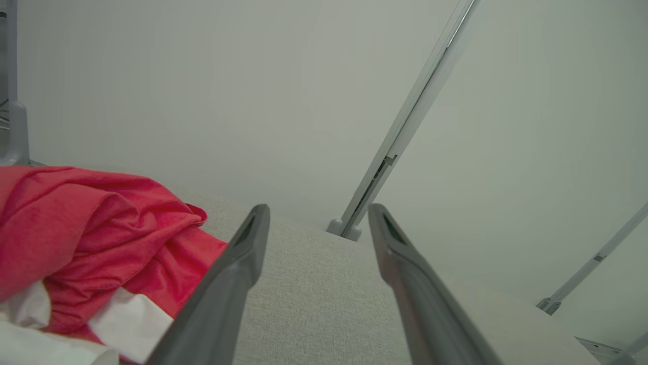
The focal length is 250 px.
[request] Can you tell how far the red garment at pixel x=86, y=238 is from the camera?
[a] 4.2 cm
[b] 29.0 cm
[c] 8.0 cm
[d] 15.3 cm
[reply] [d] 15.3 cm
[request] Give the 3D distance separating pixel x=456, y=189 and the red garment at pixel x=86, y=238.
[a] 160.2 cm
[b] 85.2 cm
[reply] [b] 85.2 cm
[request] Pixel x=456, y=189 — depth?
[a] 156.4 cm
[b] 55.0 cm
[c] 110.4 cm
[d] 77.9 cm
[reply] [d] 77.9 cm
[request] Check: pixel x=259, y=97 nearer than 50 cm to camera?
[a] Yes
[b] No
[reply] [b] No
